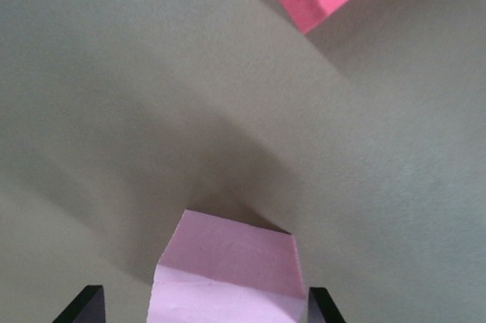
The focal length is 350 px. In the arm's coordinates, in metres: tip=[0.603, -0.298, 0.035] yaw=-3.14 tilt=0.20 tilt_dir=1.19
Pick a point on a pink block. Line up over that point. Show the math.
Pink block: pixel (228, 301)
Spot straight below the gripper: (206, 306)
Offset right in the image: about 0.012 m
Offset up in the image: about 0.018 m
Image right, in the arm's axes = (cos(yaw), sin(yaw)) = (cos(-3.14), sin(-3.14)) = (-1.000, -0.002)
Image up, in the arm's axes = (-sin(yaw), cos(yaw)) = (0.002, -1.000)
Move = offset right * image right + offset up * image up = 0.012 * (-1.000, -0.002) + 0.018 * (0.002, -1.000) = (-0.012, -0.018) m
New position = tip + move = (0.603, -0.298) + (-0.012, -0.018) = (0.591, -0.316) m
Length of the move = sqrt((-0.012)^2 + (-0.018)^2) = 0.022 m
Lined up to begin with (within 0.02 m)? 0.022 >= 0.02, so no
